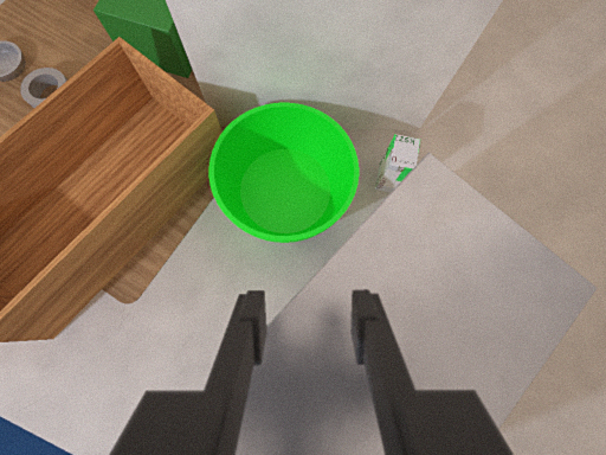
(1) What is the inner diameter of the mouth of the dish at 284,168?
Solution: 13.1 centimeters
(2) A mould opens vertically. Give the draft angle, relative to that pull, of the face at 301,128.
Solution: 17 deg
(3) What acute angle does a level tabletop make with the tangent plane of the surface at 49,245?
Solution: 0 deg
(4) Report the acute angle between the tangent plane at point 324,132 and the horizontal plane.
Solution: 78 deg
